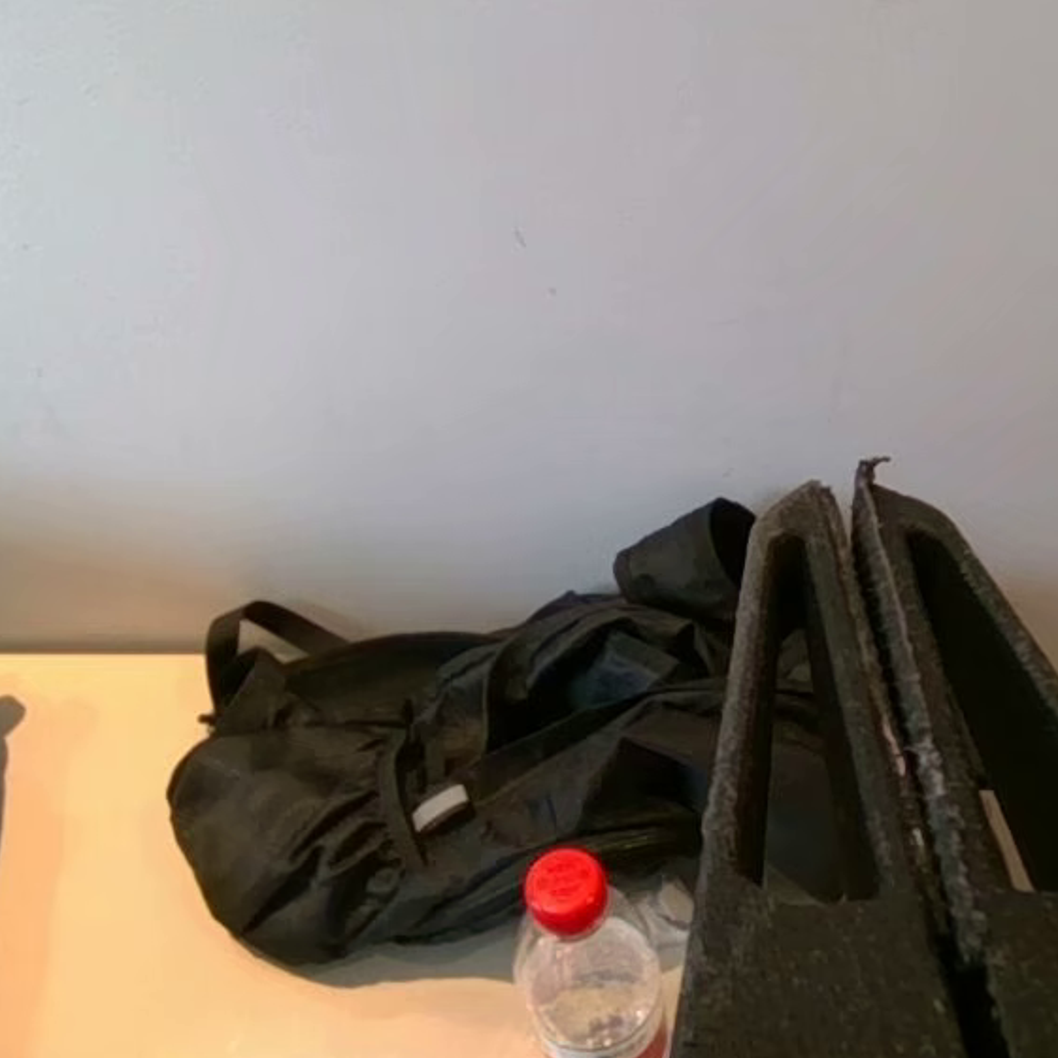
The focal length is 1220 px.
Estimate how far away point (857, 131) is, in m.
0.563
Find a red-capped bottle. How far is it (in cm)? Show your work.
Pixel: (589, 966)
Edge pixels: (530, 1013), (658, 967)
Span in pixels = √((658 − 530)² + (1013 − 967)²) = 136 px
True span ≈ 5.8 cm
Depth = focal length × true span / span in pixels = 1220 × 5.8 / 136 = 52.0 cm
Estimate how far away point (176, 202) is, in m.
0.607
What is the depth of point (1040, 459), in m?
0.707
